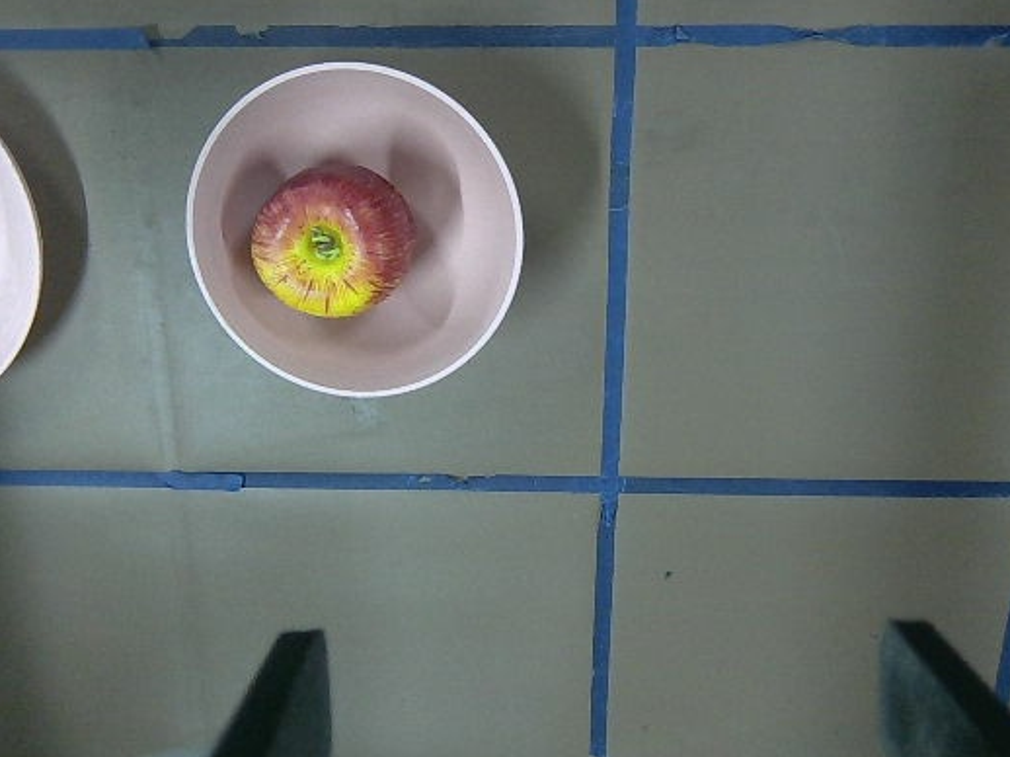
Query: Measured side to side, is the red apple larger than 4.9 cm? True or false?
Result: true
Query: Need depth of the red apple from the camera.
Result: 39.9 cm
